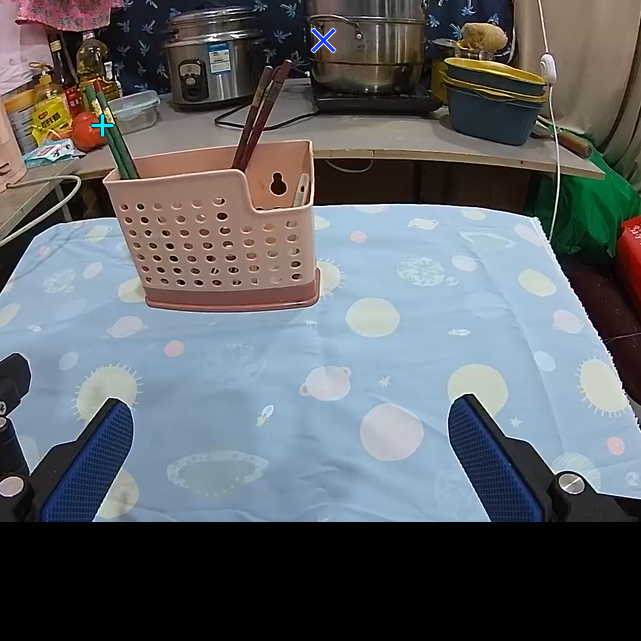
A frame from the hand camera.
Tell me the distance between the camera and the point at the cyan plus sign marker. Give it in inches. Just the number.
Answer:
12.7
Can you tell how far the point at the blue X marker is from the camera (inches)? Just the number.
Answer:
29.6
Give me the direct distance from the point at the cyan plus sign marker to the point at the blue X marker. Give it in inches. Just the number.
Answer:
23.3
